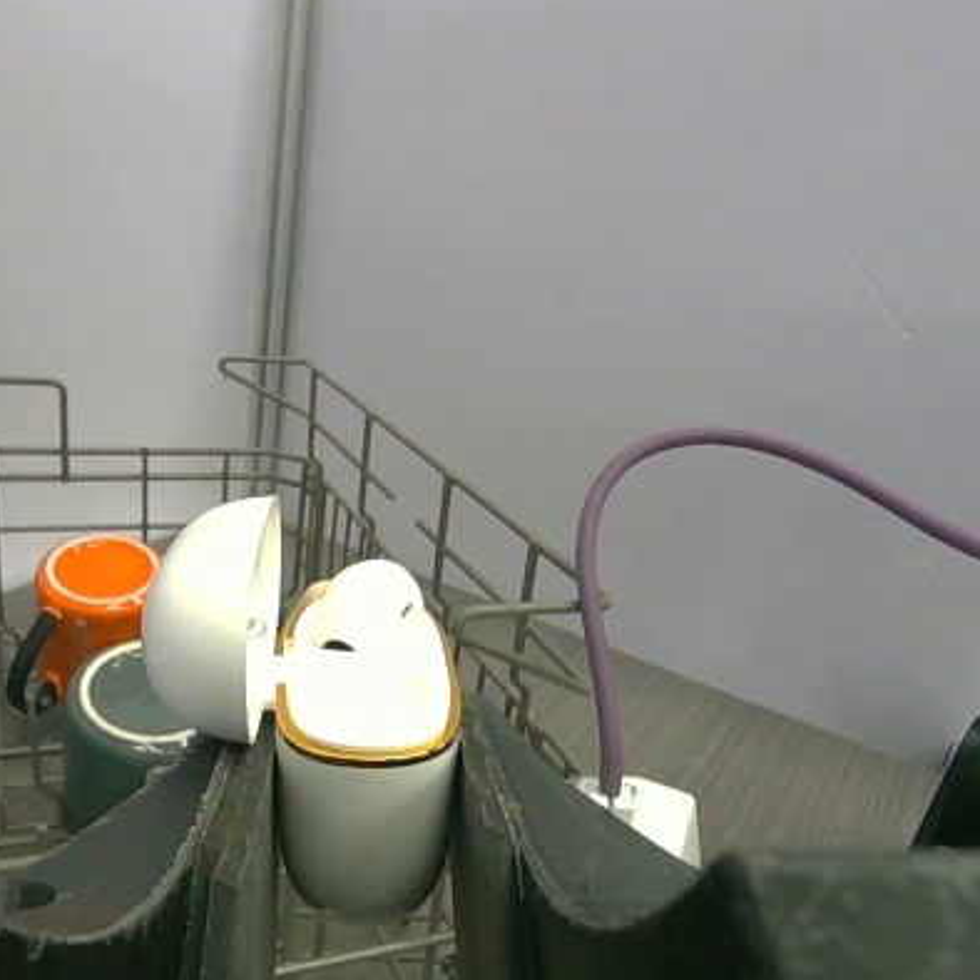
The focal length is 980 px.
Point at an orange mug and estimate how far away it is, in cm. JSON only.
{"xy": [95, 580], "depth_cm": 59.6}
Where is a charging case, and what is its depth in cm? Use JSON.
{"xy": [366, 710], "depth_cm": 11.4}
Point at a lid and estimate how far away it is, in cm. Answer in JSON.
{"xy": [212, 613], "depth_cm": 10.9}
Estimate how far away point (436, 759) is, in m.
0.11
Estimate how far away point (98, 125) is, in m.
0.79
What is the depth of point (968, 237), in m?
0.67
